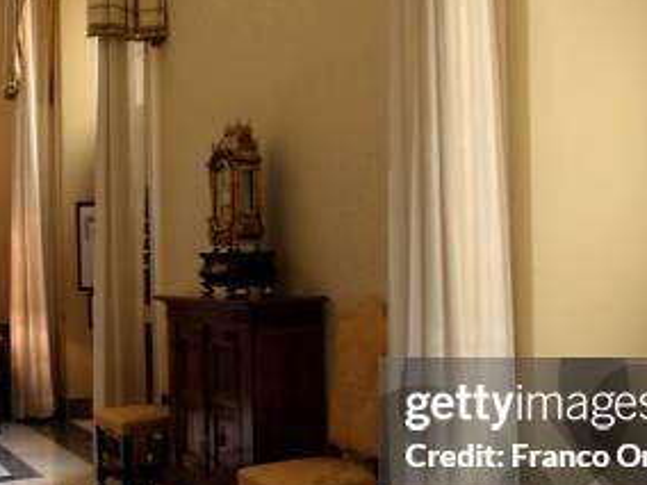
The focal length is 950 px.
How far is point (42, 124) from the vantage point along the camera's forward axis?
358 inches

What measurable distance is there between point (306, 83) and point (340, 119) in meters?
0.41

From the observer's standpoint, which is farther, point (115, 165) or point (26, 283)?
point (26, 283)

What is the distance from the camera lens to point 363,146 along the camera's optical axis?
15.1ft

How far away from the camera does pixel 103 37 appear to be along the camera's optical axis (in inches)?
261

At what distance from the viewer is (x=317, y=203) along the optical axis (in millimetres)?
4973

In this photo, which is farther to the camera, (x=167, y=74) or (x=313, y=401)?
(x=167, y=74)

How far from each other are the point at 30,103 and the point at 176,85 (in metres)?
2.95

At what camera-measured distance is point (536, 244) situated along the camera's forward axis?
12.0 feet

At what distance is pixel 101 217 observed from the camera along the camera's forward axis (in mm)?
6678

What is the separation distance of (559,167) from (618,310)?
62 cm

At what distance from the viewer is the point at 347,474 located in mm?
4030

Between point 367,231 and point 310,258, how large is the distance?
0.58 meters

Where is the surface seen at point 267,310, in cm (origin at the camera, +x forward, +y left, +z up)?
(468, 28, -34)

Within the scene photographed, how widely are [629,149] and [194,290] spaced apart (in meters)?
3.22

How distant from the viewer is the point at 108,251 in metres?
6.64

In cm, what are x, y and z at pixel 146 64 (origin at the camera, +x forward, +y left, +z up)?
(682, 128, 128)

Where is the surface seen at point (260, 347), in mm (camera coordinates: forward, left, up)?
(4679, 313, -519)

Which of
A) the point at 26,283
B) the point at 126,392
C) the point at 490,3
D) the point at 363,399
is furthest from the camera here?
the point at 26,283

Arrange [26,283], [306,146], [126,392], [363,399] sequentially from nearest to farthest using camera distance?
[363,399]
[306,146]
[126,392]
[26,283]

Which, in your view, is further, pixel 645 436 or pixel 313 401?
pixel 313 401

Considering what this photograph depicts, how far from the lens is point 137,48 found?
712 centimetres

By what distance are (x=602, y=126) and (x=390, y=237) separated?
93 centimetres
